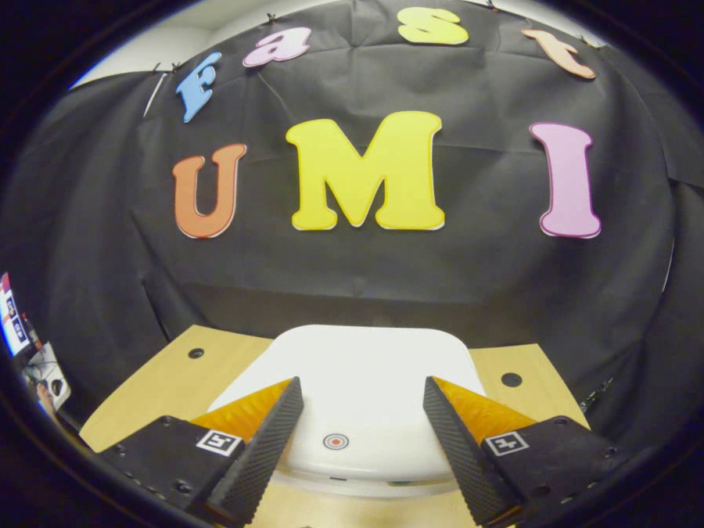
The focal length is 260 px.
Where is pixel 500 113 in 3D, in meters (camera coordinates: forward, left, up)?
(0.380, -0.315, 0.384)

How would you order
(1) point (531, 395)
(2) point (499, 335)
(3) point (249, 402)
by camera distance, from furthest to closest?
(2) point (499, 335)
(1) point (531, 395)
(3) point (249, 402)

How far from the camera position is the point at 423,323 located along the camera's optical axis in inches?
22.68

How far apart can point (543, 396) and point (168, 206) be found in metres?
1.215

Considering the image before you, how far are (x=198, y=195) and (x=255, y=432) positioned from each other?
29.20 inches

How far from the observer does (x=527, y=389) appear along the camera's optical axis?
40.4cm

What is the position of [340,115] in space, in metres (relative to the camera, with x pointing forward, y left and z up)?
(0.470, 0.031, 0.380)

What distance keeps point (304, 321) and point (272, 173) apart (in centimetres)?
44.1

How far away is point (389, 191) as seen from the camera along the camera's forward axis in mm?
506

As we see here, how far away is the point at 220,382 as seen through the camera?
50.0 cm

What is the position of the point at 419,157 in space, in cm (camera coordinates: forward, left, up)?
(46.6, -13.7, 25.4)

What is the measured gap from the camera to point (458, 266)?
51.2 cm

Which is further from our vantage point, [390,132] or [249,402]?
[390,132]

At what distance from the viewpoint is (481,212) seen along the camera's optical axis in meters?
0.464

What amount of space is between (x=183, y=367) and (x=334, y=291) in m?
0.520

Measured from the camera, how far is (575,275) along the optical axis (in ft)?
1.397

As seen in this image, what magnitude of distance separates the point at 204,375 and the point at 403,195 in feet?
2.318

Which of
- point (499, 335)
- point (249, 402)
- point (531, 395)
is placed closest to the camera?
point (249, 402)

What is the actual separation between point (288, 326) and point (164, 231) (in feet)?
1.855

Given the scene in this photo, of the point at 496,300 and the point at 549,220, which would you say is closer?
the point at 549,220

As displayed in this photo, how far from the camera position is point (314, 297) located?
61.8 centimetres

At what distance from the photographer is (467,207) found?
472 mm

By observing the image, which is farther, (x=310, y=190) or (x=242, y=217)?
(x=242, y=217)
